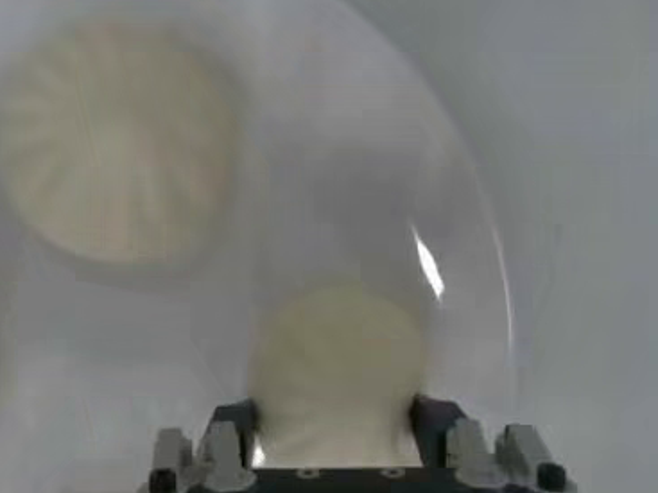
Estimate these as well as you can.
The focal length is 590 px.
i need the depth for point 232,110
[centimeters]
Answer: Looks like 22.2 cm.
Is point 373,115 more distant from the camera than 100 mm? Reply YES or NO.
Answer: YES
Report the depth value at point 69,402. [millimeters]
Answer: 208 mm.
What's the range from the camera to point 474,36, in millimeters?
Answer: The camera is 267 mm from point 474,36.
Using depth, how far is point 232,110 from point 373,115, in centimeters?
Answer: Close to 5.5 cm.
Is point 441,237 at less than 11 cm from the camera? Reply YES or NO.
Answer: NO
